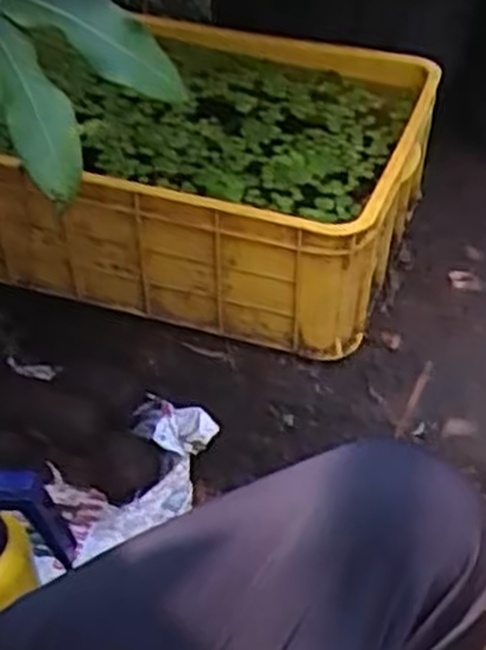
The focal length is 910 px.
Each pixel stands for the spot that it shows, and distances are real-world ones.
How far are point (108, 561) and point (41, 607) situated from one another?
0.045m

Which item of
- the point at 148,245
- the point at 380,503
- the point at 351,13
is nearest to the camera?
the point at 380,503

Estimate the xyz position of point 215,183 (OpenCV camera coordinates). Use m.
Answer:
(-0.030, -0.156, 1.031)

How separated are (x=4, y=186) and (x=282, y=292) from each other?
334mm

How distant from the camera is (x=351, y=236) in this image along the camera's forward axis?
0.932 metres

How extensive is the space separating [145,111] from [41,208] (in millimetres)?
185

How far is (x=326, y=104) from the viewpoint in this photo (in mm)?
1172

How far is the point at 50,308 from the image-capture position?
115.1 cm

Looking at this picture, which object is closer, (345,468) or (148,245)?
(345,468)

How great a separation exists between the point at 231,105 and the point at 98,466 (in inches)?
18.93

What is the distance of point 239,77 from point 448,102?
353mm

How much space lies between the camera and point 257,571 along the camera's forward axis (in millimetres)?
437

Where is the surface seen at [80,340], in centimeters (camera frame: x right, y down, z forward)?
(-20.4, 2.0, 115.3)

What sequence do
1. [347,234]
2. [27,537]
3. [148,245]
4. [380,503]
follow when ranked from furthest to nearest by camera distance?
1. [148,245]
2. [347,234]
3. [27,537]
4. [380,503]

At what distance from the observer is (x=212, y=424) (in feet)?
3.401

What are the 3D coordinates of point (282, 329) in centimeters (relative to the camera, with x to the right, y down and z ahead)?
(4.6, 0.5, 104.4)

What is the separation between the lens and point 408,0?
124.6cm

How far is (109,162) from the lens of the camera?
1053 mm

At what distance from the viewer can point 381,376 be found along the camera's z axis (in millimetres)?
1040

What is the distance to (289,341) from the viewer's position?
1051mm

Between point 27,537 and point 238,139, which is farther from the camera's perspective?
point 238,139

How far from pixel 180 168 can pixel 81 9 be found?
0.501 metres

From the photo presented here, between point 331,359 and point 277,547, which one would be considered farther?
point 331,359
